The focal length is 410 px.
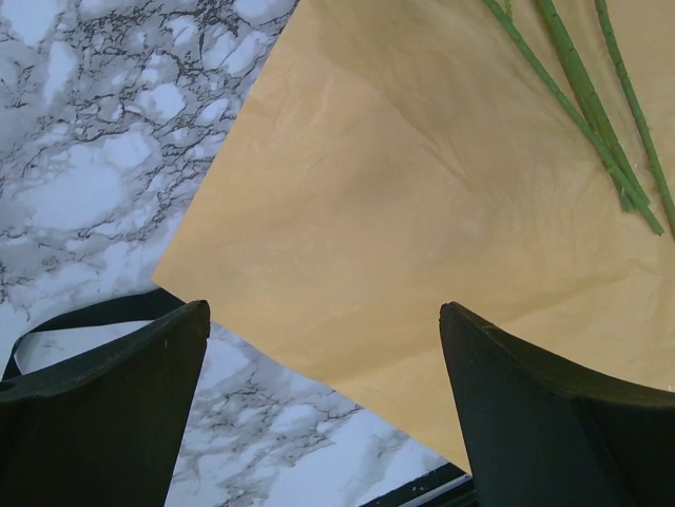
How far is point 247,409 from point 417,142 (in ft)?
0.823

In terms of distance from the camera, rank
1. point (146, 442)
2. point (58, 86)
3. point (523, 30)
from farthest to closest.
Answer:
point (58, 86), point (523, 30), point (146, 442)

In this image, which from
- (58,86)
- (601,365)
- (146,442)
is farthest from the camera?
(601,365)

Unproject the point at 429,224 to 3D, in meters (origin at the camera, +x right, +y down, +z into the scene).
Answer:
(0.063, -0.024, 0.289)

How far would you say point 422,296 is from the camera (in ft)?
1.003

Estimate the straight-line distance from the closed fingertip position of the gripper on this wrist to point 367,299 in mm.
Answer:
162

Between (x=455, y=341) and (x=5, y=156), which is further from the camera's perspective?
(x=5, y=156)

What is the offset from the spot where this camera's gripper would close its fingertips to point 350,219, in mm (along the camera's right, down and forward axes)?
(14, -46, 141)

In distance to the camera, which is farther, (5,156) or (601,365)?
(601,365)

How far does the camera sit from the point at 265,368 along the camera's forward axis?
33.2 centimetres

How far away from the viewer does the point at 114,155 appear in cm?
28.4

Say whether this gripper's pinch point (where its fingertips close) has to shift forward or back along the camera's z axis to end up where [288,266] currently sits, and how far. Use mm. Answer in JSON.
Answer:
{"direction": "forward", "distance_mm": 153}

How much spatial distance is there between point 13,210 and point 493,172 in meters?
0.344

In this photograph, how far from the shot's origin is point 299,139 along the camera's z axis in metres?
0.275

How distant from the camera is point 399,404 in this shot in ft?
1.102

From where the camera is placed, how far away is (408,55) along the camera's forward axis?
25.7 centimetres

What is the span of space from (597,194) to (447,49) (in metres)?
0.140

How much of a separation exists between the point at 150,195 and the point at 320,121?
13.2 cm

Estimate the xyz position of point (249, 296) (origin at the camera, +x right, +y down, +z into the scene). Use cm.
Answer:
(-6.8, 2.8, 31.0)

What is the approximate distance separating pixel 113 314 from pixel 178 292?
5.9cm

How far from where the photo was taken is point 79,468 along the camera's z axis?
76mm

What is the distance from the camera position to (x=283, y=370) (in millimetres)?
331

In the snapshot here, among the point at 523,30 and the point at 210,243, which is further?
the point at 210,243

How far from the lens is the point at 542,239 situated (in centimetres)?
28.9

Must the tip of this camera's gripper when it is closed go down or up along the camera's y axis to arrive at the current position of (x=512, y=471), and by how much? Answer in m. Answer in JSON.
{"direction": "down", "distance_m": 0.028}

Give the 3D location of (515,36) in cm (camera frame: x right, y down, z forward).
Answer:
(10.6, -13.5, 24.9)

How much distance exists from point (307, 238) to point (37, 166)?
19.7cm
